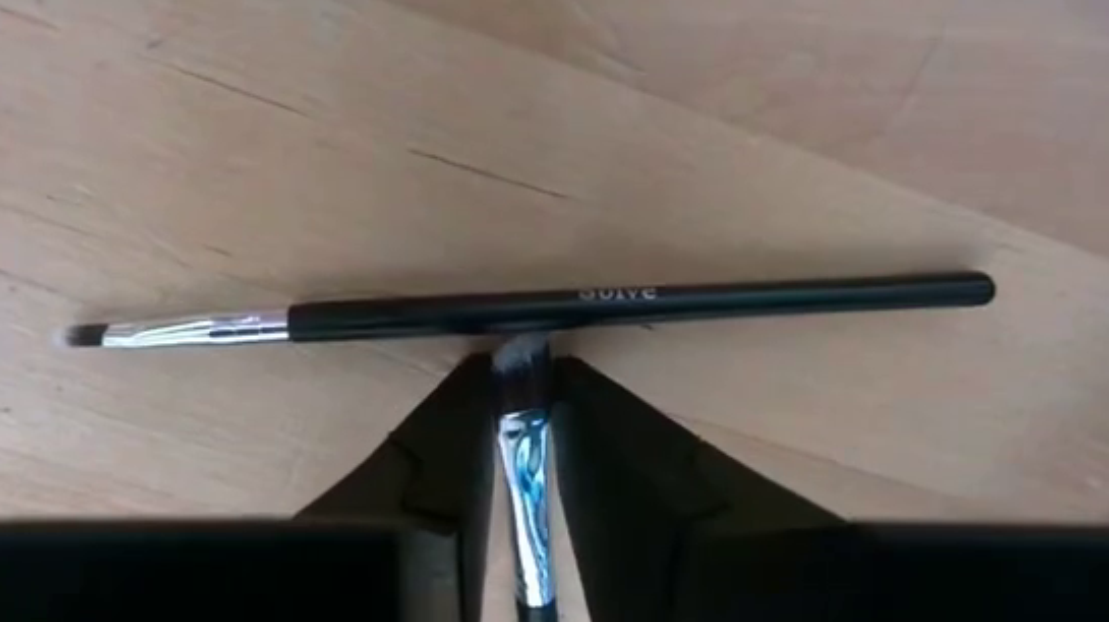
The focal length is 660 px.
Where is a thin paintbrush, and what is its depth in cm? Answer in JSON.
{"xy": [517, 314], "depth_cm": 10.3}
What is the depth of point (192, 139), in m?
0.10
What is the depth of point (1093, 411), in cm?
11.0
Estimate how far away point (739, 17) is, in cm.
8.8
